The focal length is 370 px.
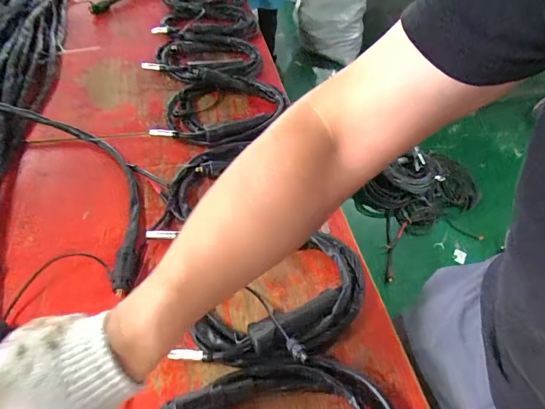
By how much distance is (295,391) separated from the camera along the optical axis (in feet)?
1.71

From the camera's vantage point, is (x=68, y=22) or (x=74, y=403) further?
(x=68, y=22)

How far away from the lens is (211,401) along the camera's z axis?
468mm

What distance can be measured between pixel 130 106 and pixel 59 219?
1.188 ft

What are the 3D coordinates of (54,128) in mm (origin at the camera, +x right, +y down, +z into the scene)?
(-478, -167, 805)

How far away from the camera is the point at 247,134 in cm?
83.1

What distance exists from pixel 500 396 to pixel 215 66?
885 mm

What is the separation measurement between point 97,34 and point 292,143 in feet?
3.78

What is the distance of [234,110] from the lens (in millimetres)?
916

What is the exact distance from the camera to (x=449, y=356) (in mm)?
520

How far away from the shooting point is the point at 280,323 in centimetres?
54.3

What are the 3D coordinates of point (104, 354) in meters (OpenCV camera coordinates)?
(-0.122, 0.108, 0.266)

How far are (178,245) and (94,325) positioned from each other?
0.289 feet

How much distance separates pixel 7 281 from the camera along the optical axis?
60.5cm

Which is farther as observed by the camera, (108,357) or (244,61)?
(244,61)

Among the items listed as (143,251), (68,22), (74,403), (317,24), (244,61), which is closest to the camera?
(74,403)

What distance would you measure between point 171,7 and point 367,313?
117.8cm

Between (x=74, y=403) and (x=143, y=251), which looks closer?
(x=74, y=403)

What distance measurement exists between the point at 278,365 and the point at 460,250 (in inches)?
54.08

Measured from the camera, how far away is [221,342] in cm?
54.4

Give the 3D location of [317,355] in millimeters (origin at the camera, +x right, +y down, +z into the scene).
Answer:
(66, 220, 538)

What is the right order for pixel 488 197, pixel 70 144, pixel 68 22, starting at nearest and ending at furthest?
pixel 70 144
pixel 68 22
pixel 488 197

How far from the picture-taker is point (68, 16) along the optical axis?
1.13m
